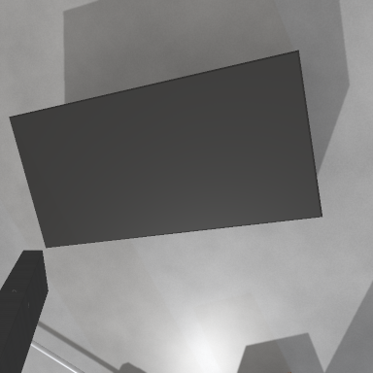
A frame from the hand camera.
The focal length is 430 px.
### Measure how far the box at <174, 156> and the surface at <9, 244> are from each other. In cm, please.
Just about 17.0 cm.

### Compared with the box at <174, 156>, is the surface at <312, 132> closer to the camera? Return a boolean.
False

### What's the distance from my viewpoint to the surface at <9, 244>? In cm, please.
30.1 cm from the camera.

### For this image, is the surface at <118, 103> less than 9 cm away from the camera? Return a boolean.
False

